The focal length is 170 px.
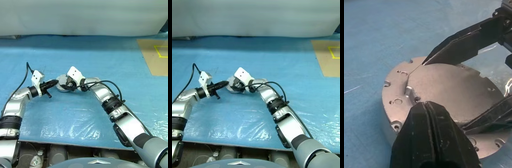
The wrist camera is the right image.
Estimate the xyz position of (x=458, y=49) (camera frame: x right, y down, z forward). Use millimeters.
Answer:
(24, -26, 139)

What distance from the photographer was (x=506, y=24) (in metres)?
0.14

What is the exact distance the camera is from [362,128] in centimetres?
13.8

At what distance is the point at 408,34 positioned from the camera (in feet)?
0.89

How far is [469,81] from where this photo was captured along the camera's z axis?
0.418 ft

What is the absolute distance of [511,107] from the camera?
0.319 ft

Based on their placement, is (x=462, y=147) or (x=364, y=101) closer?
(x=462, y=147)

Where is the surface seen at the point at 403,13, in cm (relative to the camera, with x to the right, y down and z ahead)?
(-4.6, -13.1, 32.5)

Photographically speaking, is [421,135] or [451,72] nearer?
[421,135]

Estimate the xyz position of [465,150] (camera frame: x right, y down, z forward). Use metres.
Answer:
(0.014, 0.025, 0.064)

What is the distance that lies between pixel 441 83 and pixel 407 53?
12.2 centimetres

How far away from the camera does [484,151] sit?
0.348 feet

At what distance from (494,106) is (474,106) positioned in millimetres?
13

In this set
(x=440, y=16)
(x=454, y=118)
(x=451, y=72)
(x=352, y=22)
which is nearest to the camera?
(x=454, y=118)

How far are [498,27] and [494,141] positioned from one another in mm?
89

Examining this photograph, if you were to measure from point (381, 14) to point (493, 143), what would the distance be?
11.19 inches

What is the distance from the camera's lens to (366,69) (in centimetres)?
19.3

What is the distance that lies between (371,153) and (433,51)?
9.2cm

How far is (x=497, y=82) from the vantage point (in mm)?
219

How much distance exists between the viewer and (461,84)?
12.4 centimetres

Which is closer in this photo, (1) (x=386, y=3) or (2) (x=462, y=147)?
(2) (x=462, y=147)

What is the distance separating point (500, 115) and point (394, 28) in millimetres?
228

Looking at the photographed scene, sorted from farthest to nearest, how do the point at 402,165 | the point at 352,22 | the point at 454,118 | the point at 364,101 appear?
the point at 352,22 → the point at 364,101 → the point at 454,118 → the point at 402,165
